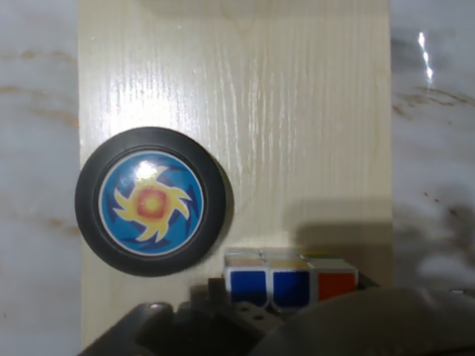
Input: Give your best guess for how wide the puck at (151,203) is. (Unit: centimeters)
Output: 7.3 centimeters
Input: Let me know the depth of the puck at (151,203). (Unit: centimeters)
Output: 21.2 centimeters
